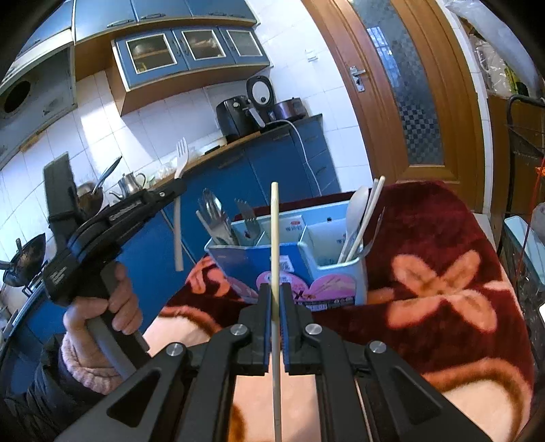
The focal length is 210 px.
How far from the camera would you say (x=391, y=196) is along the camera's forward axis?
0.396m

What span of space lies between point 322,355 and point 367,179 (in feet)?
5.232

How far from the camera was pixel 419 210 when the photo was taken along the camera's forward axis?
1.031 ft

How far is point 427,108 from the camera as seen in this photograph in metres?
0.811

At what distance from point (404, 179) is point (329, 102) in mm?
750

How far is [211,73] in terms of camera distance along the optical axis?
3.229 feet

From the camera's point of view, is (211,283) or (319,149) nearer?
(211,283)

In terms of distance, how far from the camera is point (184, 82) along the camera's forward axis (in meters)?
0.917

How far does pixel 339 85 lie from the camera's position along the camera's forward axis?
3.555 feet

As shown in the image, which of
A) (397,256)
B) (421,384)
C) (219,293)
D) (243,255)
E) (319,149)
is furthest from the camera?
(319,149)

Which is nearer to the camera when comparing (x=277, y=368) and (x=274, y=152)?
(x=277, y=368)

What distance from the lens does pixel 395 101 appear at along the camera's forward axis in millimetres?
917

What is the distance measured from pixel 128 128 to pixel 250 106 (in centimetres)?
75.9

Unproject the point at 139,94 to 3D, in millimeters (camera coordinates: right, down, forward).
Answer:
(-705, -748, 736)

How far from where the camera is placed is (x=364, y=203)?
0.614 feet

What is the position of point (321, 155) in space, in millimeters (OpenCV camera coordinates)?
(343, -572, 1385)

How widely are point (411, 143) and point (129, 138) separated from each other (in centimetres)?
173.8

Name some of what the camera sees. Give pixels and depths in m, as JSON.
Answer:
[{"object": "blue divided box", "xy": [290, 269], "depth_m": 0.216}, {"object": "pale chopstick", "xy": [275, 238], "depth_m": 0.133}, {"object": "dark red flowered blanket", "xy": [439, 286], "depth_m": 0.202}]
